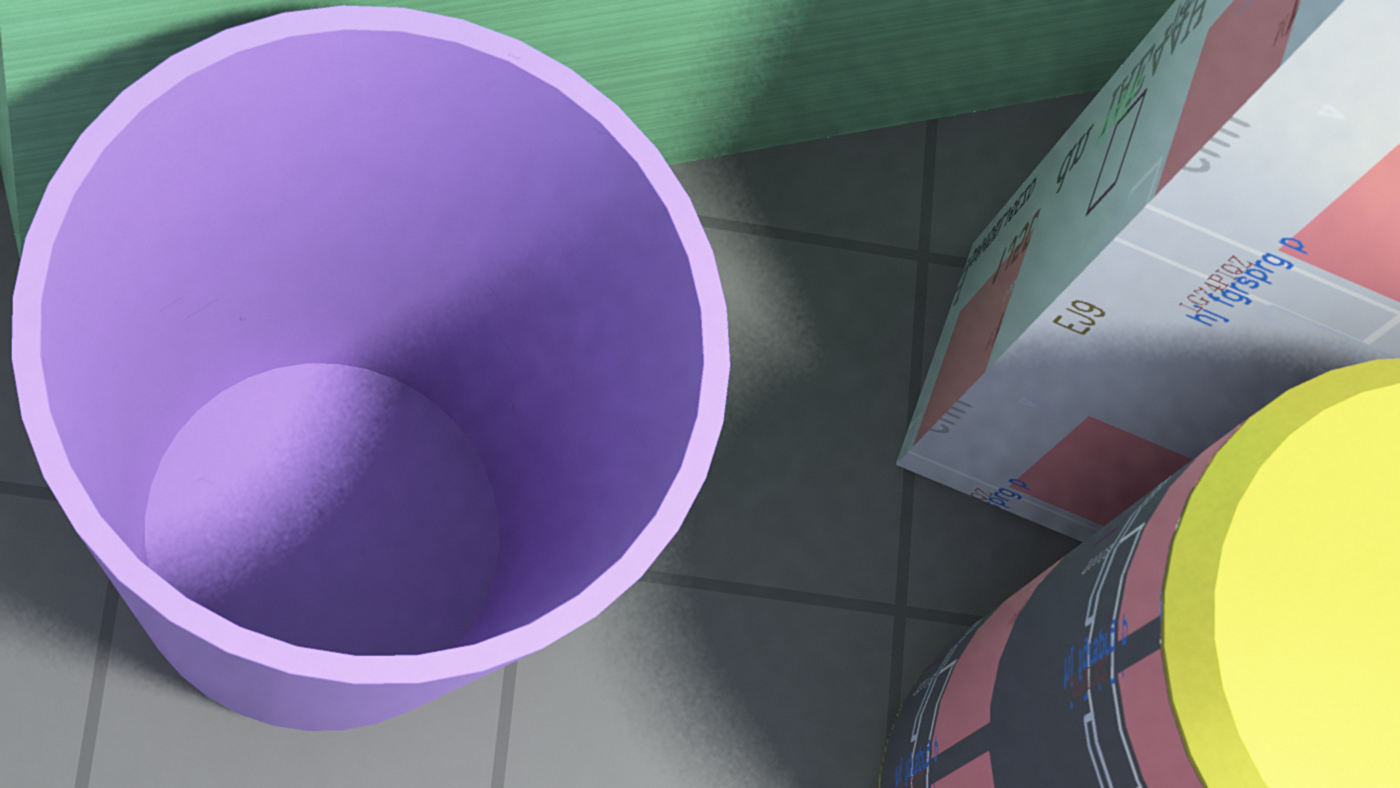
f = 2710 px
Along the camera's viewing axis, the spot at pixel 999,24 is 0.396 metres out.
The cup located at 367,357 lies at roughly 0.390 metres from the camera.
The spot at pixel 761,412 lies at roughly 0.408 metres from the camera.
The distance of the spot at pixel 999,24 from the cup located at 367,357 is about 0.104 metres.
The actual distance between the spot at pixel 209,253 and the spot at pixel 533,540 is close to 0.059 metres.
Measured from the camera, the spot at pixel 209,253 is 0.349 metres away.
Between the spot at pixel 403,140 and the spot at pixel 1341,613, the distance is 0.128 metres.
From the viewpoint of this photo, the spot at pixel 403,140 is 0.336 metres away.
